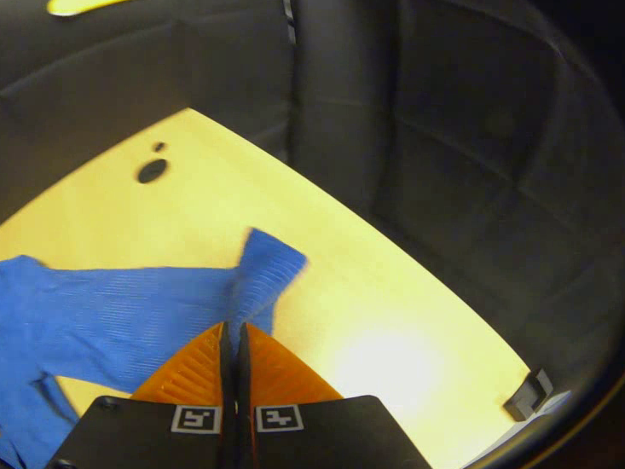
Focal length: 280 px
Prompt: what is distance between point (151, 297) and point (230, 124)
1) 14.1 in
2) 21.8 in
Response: 2)

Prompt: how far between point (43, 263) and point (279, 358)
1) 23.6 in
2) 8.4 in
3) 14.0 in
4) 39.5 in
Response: 3)

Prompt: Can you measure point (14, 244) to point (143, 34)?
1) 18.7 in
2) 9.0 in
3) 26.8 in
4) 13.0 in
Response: 1)

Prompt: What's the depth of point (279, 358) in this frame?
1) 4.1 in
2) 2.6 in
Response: 1)

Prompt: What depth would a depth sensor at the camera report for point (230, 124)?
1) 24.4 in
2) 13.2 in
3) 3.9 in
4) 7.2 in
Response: 1)

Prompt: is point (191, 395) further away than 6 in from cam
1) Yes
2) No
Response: 2)

